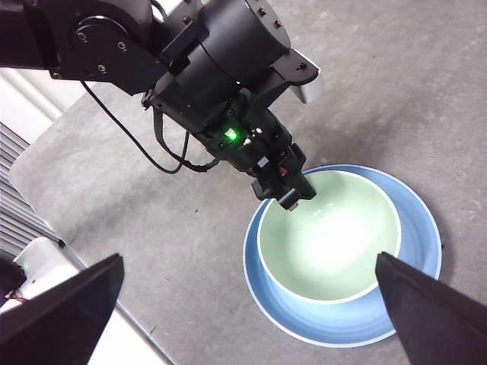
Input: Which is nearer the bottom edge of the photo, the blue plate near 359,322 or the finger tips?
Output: The blue plate near 359,322.
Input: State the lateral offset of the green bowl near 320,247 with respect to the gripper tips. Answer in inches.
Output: 3 in right.
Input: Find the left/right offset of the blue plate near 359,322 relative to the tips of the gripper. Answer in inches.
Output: 4 in right.
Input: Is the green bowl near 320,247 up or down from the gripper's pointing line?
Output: Down.
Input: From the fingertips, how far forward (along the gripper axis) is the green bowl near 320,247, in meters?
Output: Roughly 0.23 m.
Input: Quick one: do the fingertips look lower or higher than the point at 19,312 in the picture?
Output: Higher.
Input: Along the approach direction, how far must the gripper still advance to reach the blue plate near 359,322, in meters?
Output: Roughly 0.15 m.
